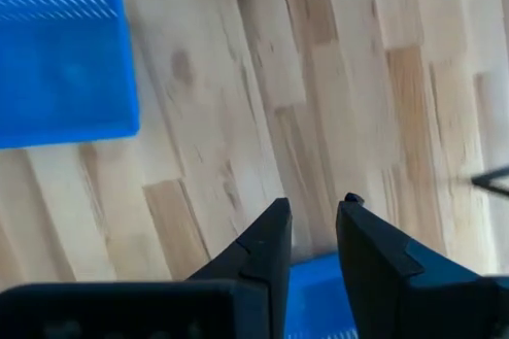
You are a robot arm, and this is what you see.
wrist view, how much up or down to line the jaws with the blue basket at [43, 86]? up: 1.0 cm
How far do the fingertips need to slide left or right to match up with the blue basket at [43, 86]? left: 22.4 cm
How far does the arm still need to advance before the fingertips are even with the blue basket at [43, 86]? approximately 20.0 cm
